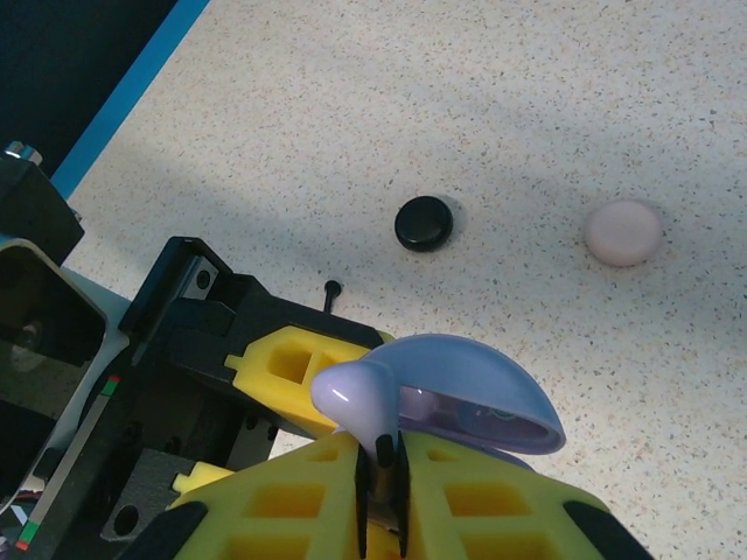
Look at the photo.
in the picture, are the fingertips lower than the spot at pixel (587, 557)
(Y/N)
N.
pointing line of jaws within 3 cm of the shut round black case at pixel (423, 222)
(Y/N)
N
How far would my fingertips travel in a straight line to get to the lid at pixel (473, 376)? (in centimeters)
About 2.5 cm.
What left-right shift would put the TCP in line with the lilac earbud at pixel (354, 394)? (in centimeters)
Best guess: 0.5 cm to the left.
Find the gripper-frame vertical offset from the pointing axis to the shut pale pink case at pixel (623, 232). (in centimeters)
In the end effector's frame, the vertical correction needed to align with the shut pale pink case at pixel (623, 232) is 3.7 cm down.
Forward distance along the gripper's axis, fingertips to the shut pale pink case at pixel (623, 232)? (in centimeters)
23.7 cm from the fingertips.
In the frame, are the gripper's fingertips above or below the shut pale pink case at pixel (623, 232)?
The gripper's fingertips appear below the shut pale pink case at pixel (623, 232) in the frame.
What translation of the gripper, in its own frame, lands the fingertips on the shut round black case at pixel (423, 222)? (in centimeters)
Shift 3.7 cm to the right, 4.8 cm down and 29.2 cm forward.
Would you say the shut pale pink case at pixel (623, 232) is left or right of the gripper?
Right, judging by the image.
